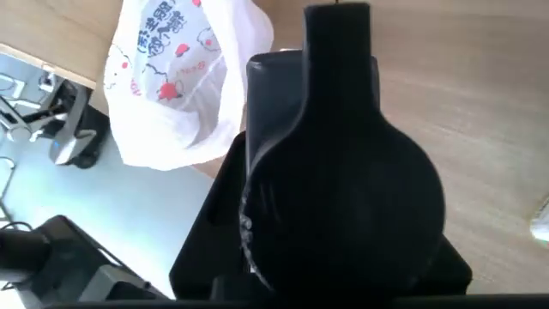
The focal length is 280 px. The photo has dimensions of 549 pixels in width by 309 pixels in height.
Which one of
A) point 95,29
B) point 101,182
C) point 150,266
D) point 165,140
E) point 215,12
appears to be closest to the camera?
point 215,12

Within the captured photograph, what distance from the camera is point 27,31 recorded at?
0.642 meters

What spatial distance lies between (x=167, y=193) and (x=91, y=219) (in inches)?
26.10

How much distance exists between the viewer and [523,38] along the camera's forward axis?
333mm

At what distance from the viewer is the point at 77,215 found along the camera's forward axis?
1.853 metres

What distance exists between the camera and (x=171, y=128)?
51.4 cm

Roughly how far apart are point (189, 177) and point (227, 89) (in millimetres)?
1118

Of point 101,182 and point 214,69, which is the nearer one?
point 214,69

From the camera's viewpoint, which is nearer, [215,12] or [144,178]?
[215,12]

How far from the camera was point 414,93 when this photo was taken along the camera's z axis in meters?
0.380

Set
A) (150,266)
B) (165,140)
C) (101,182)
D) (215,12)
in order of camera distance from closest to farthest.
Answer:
1. (215,12)
2. (165,140)
3. (150,266)
4. (101,182)

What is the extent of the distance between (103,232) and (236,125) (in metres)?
1.677

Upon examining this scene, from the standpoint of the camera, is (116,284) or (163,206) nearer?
(116,284)

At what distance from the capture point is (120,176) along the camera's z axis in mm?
1733

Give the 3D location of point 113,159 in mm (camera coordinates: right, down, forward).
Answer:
(-1032, 29, 1799)

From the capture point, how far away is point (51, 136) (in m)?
1.806

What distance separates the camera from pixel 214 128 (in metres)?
0.523

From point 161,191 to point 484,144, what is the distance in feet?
4.993

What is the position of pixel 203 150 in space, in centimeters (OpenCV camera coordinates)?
(-11.1, -0.6, 44.6)

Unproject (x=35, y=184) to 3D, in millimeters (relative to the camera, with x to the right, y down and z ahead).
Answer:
(-1881, 239, 2194)

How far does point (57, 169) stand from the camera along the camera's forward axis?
208.5cm

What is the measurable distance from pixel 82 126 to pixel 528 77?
6.515 feet

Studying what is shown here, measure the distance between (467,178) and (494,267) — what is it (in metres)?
0.100
